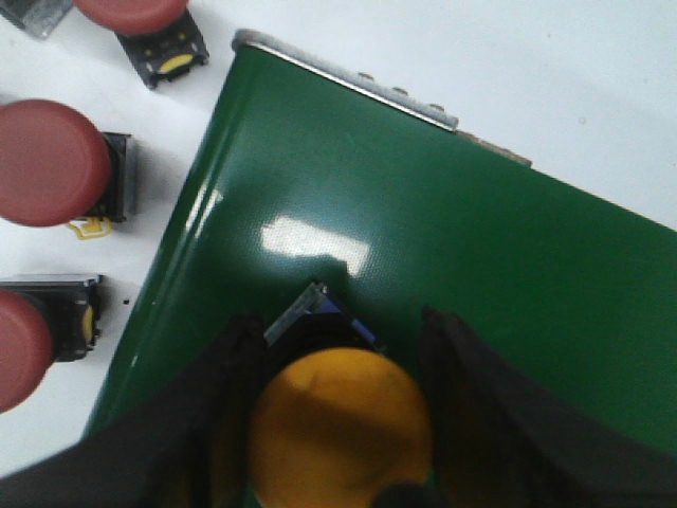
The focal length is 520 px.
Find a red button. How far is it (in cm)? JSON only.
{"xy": [55, 159], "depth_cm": 15.3}
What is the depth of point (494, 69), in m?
0.259
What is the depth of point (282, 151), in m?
0.171
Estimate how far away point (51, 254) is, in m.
0.219
